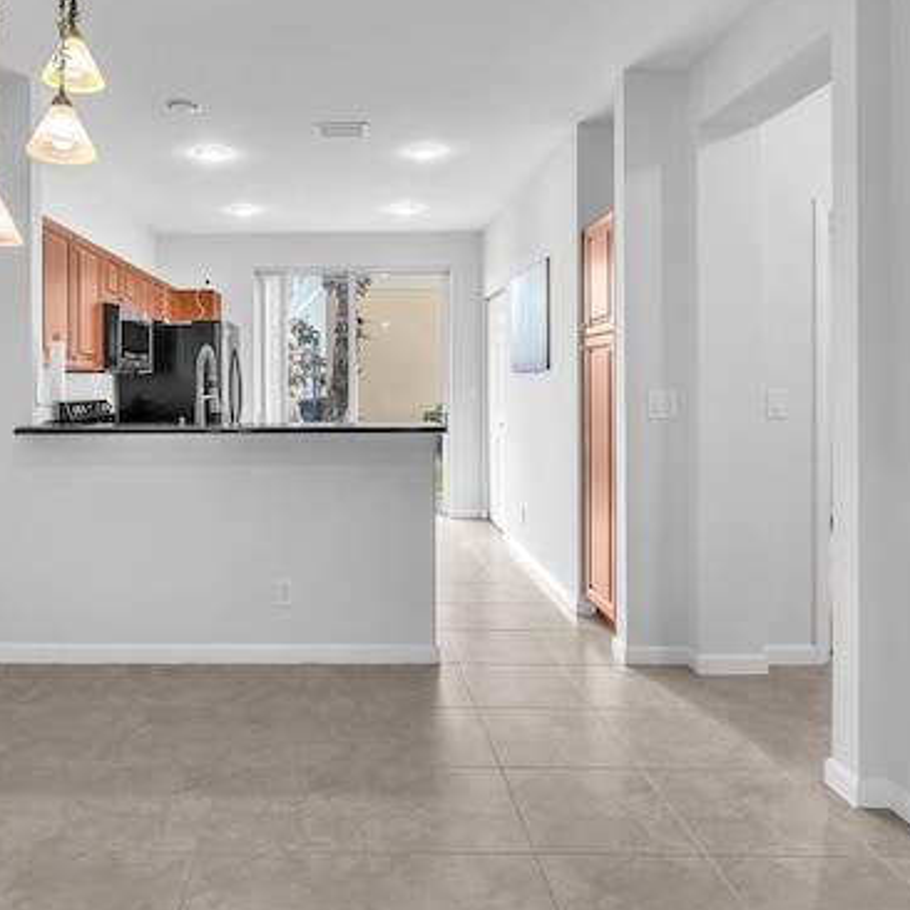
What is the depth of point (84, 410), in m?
4.23
